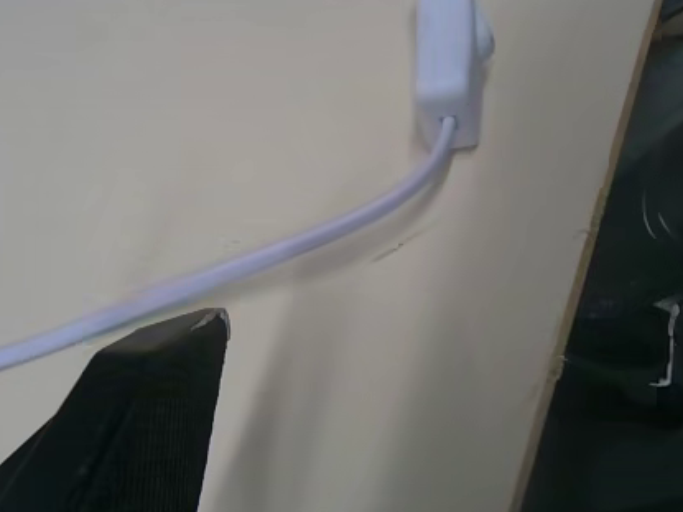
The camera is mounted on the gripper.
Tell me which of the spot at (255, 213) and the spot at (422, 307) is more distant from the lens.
the spot at (255, 213)
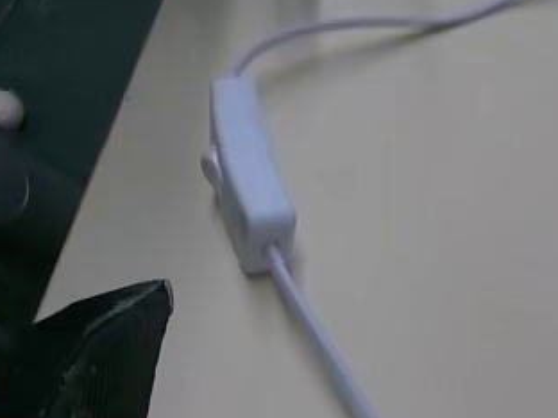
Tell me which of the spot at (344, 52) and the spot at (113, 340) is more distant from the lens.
the spot at (344, 52)
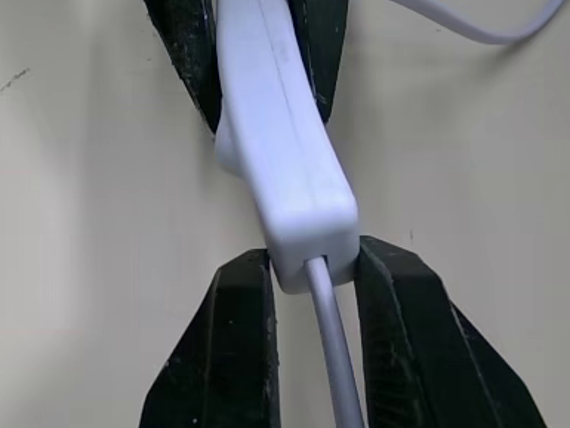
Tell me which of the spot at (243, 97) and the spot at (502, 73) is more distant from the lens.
the spot at (502, 73)
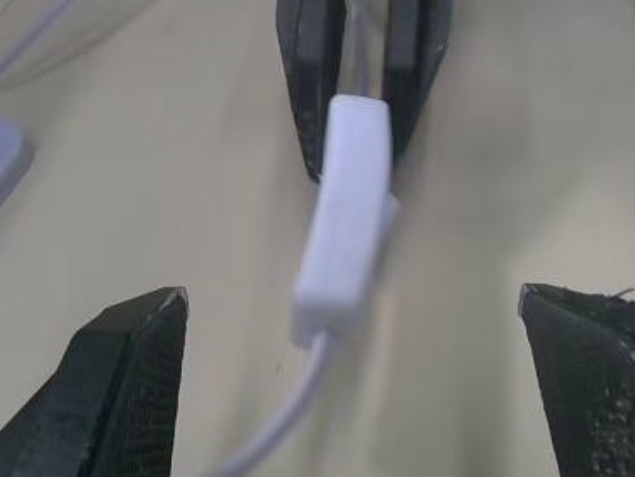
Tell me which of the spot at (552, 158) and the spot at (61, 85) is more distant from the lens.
the spot at (61, 85)
